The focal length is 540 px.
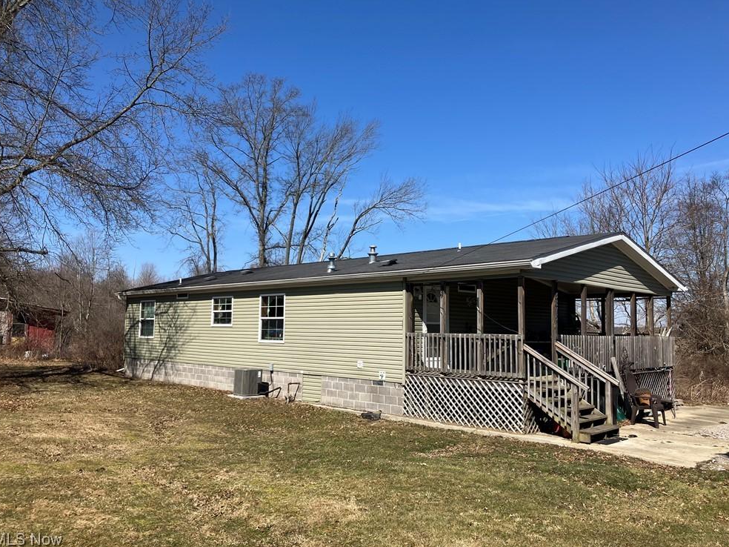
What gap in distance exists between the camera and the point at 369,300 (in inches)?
486

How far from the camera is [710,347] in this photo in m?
19.3

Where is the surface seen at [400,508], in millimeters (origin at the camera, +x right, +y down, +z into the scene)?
(360, 2356, 5464)

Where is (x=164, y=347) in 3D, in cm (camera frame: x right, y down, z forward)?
(-662, 247, 1812)

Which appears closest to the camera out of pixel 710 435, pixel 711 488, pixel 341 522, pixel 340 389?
pixel 341 522

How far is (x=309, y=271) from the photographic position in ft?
49.4

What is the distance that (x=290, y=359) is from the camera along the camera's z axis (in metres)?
14.1

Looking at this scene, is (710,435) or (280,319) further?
(280,319)

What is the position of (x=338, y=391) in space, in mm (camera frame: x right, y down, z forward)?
(-596, 2763, 12758)

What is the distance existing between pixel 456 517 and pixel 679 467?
163 inches

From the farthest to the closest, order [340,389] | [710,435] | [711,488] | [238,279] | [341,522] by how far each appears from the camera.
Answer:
[238,279] > [340,389] > [710,435] > [711,488] > [341,522]

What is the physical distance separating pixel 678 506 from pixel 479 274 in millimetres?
5408

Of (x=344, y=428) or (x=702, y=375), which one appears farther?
(x=702, y=375)

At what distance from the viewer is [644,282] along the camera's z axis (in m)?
14.5

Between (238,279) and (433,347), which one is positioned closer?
(433,347)

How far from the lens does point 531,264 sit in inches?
373

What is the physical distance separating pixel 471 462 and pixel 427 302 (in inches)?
203

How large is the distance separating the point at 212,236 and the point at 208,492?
31.5 meters

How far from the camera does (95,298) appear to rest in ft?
116

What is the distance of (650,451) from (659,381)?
5792 mm

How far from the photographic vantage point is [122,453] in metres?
7.58

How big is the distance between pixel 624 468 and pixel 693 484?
87 cm

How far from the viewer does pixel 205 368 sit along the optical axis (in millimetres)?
16577
